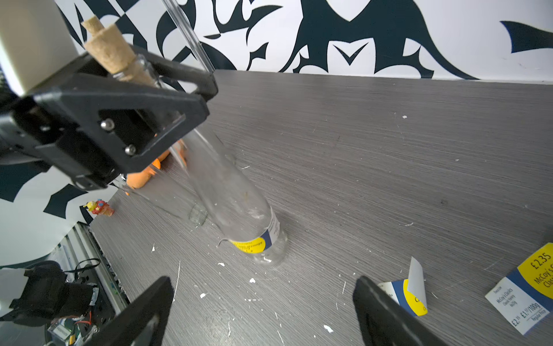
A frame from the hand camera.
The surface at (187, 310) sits thirty-seven centimetres from the camera.
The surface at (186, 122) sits twelve centimetres from the camera.
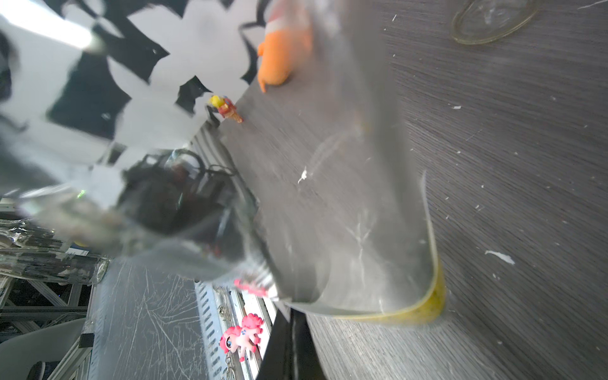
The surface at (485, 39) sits twenty-one centimetres from the camera.
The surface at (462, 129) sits twenty centimetres from the camera.
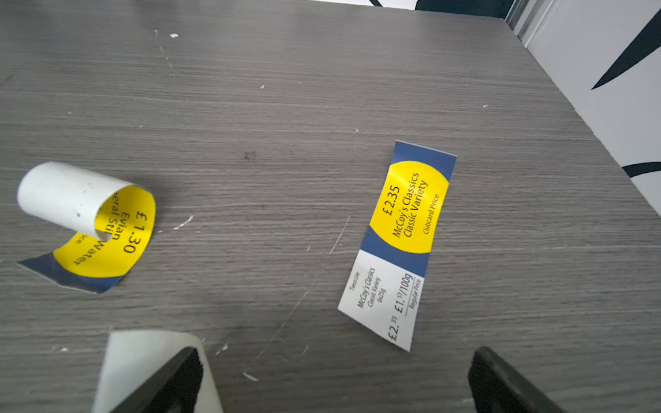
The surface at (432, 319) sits fourteen centimetres from the camera.
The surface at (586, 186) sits twenty centimetres from the camera.
